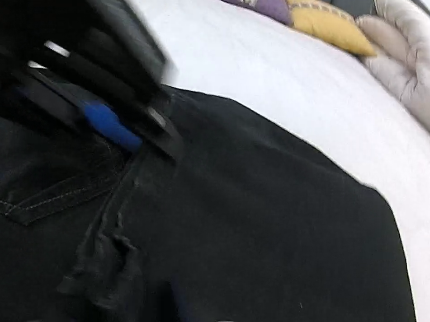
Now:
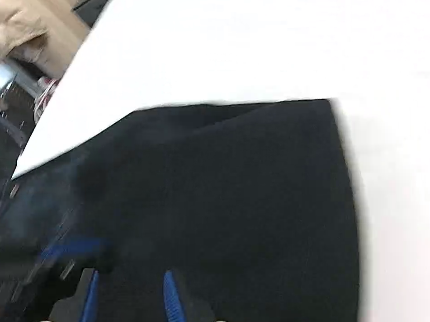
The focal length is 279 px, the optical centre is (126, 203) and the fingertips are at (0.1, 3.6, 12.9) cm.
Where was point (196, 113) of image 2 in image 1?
[291, 141]
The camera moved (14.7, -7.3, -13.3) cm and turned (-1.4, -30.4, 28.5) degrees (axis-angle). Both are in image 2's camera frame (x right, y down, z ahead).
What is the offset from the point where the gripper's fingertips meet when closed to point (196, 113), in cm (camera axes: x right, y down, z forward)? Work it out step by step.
In image 1: (291, 141)
Lens distortion: too large to triangulate
Estimated depth ≈ 25.0 cm
Right of the camera ≈ 6.7 cm
Down from the camera ≈ -8.6 cm
From the fingertips = (right, down, depth) - fingertips = (6.7, -8.6, 25.0) - (0.1, 3.6, 12.9) = (6.6, -12.2, 12.1) cm
Would the fingertips close on that exact spot? no
